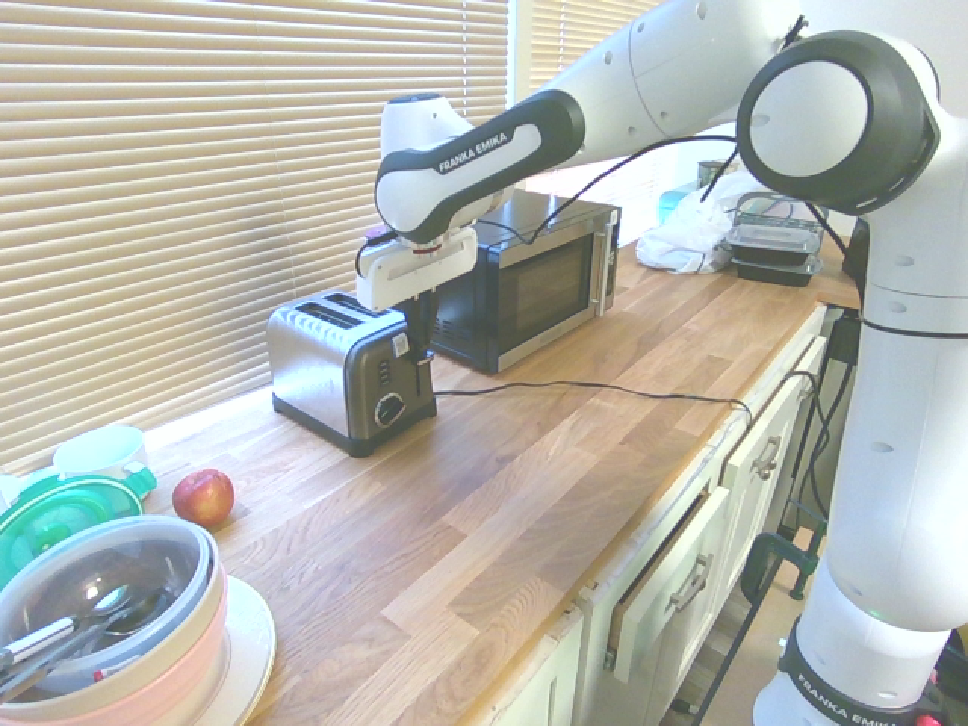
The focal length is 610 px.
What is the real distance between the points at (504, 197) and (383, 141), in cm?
16.2
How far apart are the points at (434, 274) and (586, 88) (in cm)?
38.4
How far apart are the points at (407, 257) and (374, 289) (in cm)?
6.3
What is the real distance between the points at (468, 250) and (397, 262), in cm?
13.3
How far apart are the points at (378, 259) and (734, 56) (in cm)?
45.9
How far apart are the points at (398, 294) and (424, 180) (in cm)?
23.1
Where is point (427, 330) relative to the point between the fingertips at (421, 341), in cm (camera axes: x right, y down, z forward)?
1.0, -1.6, -0.7
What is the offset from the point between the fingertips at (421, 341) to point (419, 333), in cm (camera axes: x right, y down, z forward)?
0.1, -1.0, -2.7
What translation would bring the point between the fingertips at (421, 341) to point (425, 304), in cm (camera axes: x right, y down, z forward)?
1.0, -5.2, -3.1
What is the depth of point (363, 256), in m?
0.769
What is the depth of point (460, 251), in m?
0.877
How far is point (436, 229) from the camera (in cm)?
64.6
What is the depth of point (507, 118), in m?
0.549
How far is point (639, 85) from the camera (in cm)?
50.2
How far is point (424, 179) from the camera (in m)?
0.616
